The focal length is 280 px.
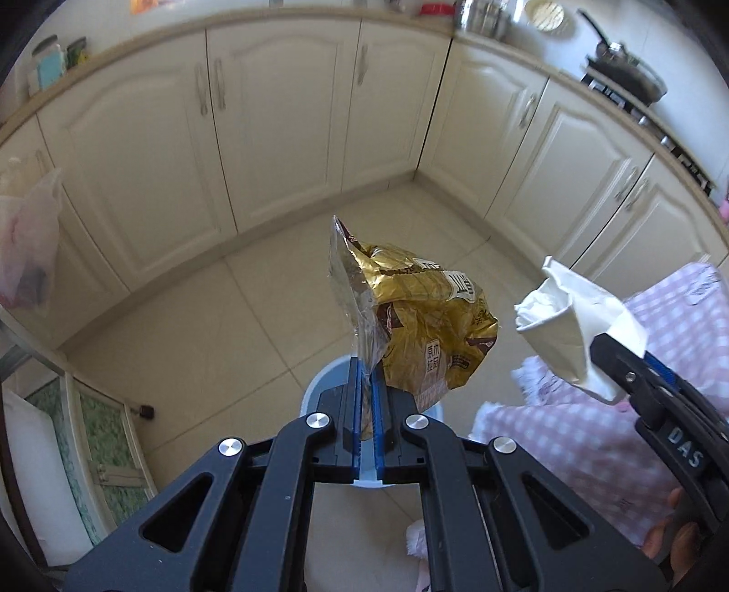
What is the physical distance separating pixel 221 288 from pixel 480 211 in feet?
3.40

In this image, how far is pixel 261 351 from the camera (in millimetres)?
749

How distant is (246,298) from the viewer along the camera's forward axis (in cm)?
83.3

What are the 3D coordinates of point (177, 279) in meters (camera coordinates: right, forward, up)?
(-0.644, 0.814, 0.058)

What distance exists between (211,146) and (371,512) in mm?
1007

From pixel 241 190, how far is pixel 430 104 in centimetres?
80.5

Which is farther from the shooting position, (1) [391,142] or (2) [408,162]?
(2) [408,162]

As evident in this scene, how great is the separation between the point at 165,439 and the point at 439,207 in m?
1.36

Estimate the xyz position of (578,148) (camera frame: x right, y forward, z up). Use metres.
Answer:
(0.671, 0.596, 0.463)

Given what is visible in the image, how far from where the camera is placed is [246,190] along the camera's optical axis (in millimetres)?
767

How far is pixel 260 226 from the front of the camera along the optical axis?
2.999 ft

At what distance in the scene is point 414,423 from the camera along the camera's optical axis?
3.02 inches

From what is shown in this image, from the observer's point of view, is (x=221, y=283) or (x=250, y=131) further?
(x=221, y=283)

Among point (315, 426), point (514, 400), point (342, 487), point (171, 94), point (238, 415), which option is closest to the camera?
point (315, 426)

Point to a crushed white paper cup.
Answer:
(565, 328)

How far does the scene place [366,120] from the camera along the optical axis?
0.83 metres

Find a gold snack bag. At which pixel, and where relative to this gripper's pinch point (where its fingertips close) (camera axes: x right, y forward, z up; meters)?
(419, 318), offset (0.023, -0.016, 0.026)

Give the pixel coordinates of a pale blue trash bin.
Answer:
(321,387)

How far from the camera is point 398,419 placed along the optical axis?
83mm

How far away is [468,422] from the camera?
69.6 centimetres
